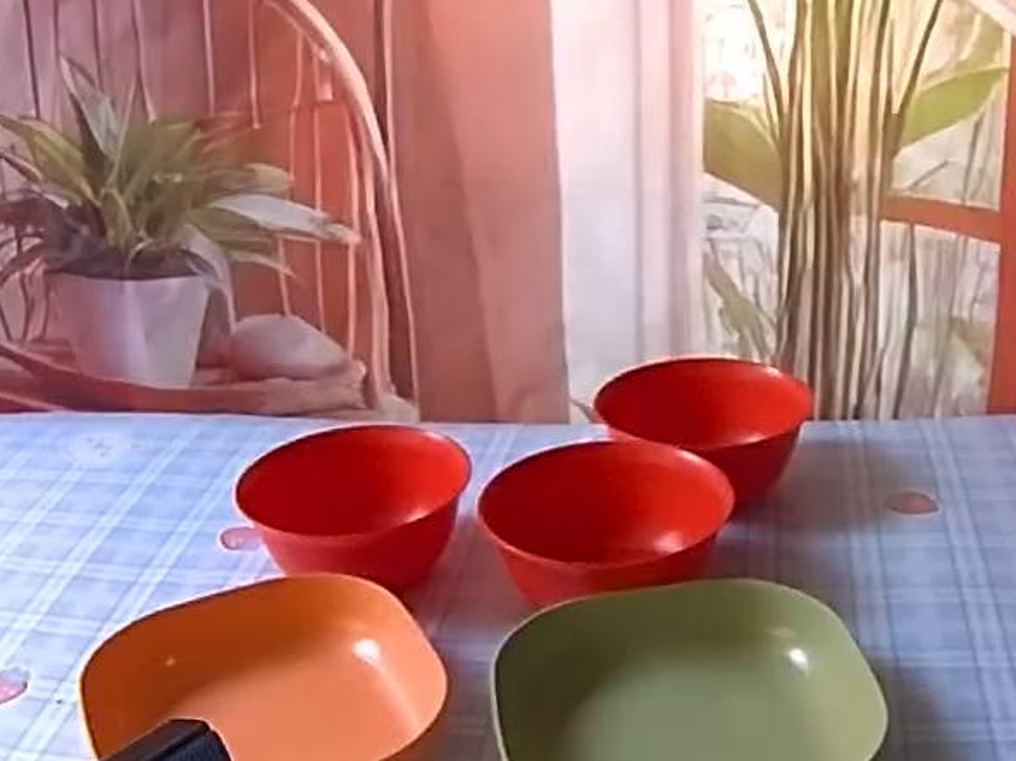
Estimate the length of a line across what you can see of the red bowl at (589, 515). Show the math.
Physical size ≈ 11.6 cm
Edges: (490, 536), (731, 493)
Size in the image = √((731 − 490)² + (536 − 493)²) = 245 px
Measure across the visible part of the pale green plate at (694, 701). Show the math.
Physical size ≈ 15.4 cm
Edges: (493, 707), (885, 707)
Size in the image = 885 − 493 = 392 px
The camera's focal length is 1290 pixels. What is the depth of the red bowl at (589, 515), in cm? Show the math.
Distance = focal length × physical size / size in the image = 1290 × 11.6 / 245 = 61.1 cm
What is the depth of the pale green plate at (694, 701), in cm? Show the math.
Distance = focal length × physical size / size in the image = 1290 × 15.4 / 392 = 50.7 cm
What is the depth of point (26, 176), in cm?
87.7
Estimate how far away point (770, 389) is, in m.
0.725
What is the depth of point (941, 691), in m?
0.533
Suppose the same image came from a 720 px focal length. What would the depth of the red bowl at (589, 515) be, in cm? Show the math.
Distance = focal length × physical size / size in the image = 720 × 11.6 / 245 = 34.1 cm
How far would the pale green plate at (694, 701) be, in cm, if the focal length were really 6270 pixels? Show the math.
Distance = focal length × physical size / size in the image = 6270 × 15.4 / 392 = 246.3 cm
